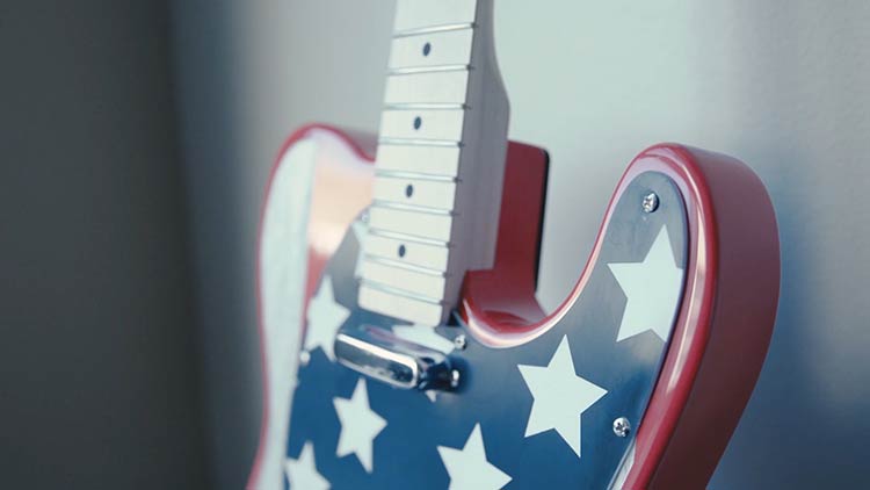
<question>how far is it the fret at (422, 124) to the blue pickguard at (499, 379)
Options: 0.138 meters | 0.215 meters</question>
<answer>0.138 meters</answer>
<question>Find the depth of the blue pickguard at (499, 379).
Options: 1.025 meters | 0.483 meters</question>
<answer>0.483 meters</answer>
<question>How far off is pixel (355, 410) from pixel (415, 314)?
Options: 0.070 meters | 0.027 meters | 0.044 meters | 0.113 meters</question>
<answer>0.070 meters</answer>
